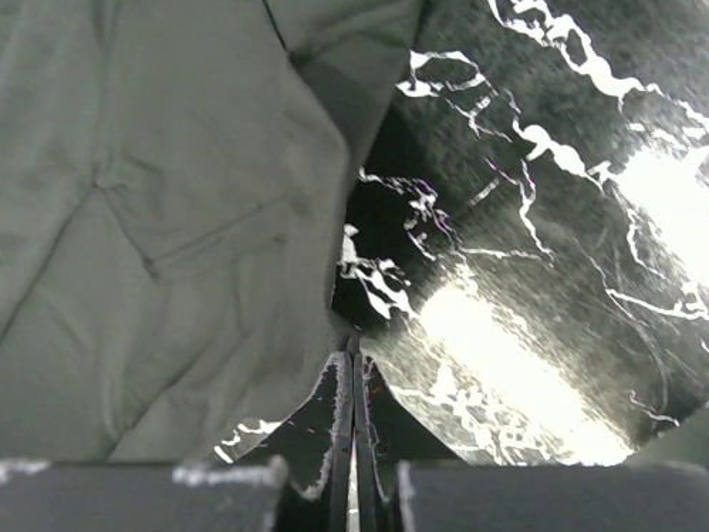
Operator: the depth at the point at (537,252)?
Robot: about 10 inches
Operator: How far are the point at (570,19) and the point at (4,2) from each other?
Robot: about 12 inches
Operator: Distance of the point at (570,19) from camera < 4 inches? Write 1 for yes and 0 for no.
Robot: 0
